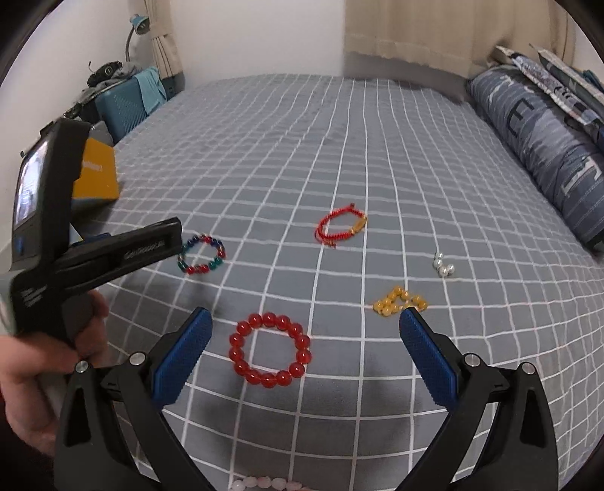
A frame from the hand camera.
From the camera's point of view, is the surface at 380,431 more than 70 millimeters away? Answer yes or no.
yes

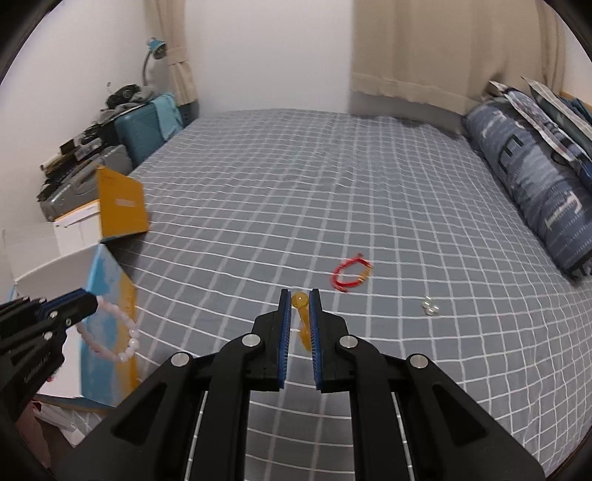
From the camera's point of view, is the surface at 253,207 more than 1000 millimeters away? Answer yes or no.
no

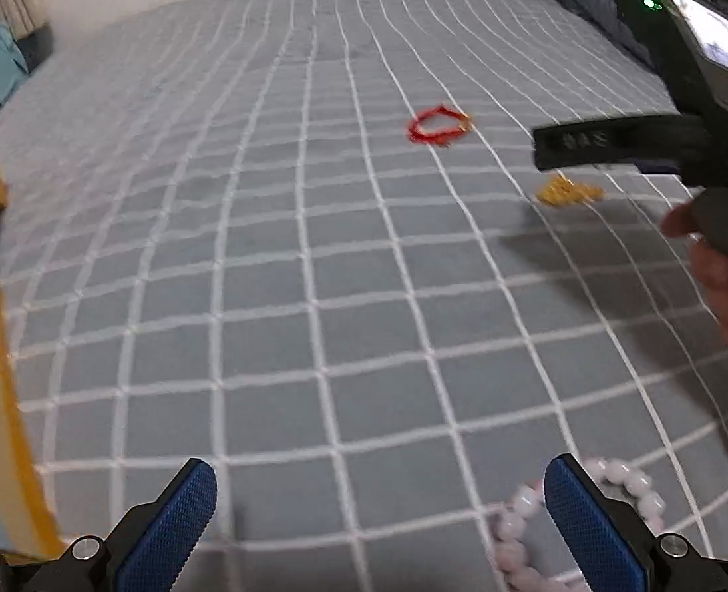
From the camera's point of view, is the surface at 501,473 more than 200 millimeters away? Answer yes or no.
no

